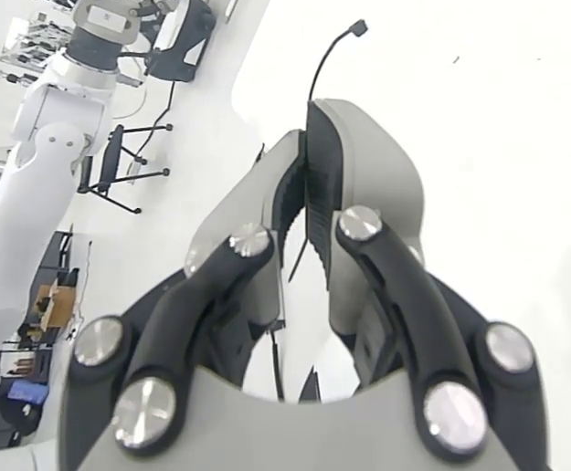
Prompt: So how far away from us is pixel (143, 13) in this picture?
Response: 43.8 cm.

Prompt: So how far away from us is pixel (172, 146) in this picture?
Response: 302.7 cm.

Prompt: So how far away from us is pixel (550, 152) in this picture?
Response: 27.6 cm.

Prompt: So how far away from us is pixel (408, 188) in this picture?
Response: 10.1 cm.

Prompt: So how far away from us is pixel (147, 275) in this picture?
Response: 293.9 cm.

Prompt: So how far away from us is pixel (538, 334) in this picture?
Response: 28.6 cm.

